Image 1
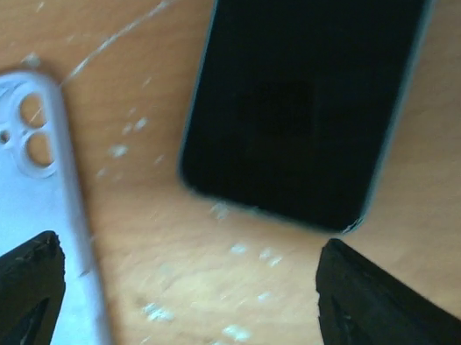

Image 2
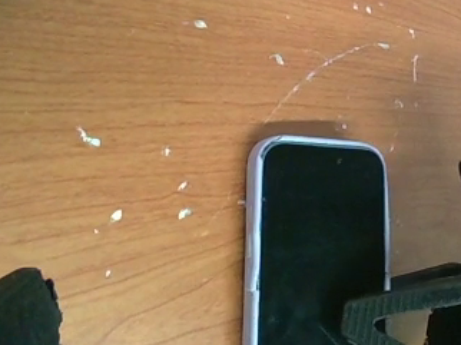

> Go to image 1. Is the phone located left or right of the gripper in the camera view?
right
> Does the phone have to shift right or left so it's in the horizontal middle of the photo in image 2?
left
